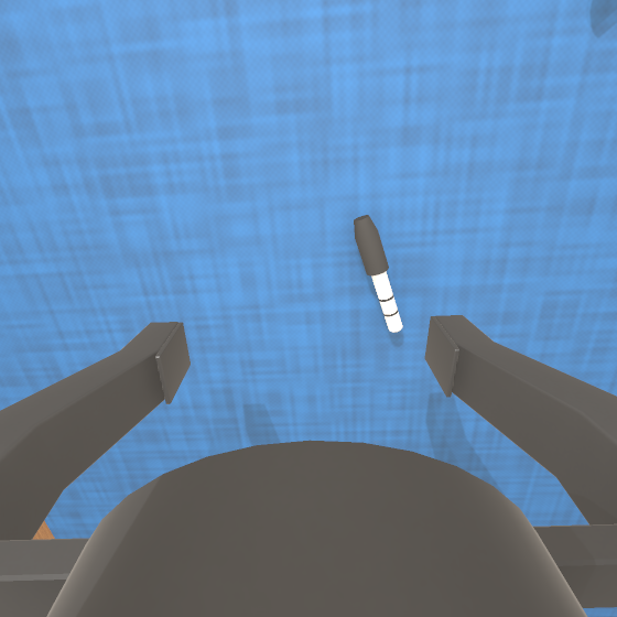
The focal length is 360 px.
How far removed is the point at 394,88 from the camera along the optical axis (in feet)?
0.41

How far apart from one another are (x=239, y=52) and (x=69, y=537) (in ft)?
1.01

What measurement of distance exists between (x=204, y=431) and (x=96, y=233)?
4.54 inches

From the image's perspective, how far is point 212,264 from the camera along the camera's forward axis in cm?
15.7

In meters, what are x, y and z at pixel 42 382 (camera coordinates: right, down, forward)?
(-0.140, 0.039, 0.189)

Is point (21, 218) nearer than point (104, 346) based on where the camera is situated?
Yes

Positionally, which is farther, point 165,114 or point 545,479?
point 545,479

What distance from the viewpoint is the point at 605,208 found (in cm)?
14.1

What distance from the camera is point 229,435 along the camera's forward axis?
20.0cm

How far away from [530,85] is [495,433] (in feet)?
0.53

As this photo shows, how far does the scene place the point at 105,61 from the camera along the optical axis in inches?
4.97

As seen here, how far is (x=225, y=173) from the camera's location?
0.14m

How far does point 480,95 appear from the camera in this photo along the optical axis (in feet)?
0.41

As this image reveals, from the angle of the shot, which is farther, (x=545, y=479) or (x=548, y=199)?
(x=545, y=479)

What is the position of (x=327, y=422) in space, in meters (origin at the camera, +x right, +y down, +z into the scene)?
(0.010, 0.061, 0.193)

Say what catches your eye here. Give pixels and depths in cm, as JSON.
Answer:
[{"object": "plug", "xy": [377, 268], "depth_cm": 14.5}]

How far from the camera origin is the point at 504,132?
131 mm

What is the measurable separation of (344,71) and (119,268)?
4.78 inches
